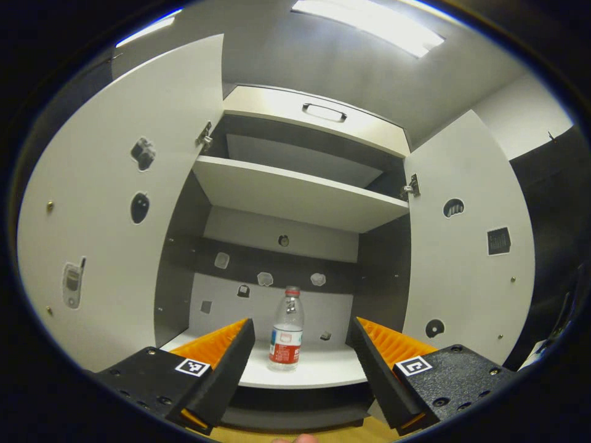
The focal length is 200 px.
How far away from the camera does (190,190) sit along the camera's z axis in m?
0.366

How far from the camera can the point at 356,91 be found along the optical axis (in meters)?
1.109

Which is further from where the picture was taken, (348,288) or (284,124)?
(348,288)

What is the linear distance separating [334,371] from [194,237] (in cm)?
50.6

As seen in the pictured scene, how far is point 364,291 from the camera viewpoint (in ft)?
1.657

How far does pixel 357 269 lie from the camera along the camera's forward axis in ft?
1.921

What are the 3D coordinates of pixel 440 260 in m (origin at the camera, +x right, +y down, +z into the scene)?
(0.255, 0.077, 0.272)

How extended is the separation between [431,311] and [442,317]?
31mm

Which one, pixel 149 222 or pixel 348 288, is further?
pixel 348 288

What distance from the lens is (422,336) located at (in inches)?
9.42

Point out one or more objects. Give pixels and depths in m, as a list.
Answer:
- bottle (287, 331): 0.314 m

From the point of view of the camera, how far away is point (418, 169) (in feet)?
1.241

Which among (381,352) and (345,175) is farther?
(345,175)

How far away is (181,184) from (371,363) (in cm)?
35.6

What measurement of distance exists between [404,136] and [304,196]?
0.364 m

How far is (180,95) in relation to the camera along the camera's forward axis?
17.8 centimetres

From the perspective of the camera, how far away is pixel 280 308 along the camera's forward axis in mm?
344

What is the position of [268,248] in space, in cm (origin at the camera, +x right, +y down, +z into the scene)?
(-7.9, 8.8, 55.9)
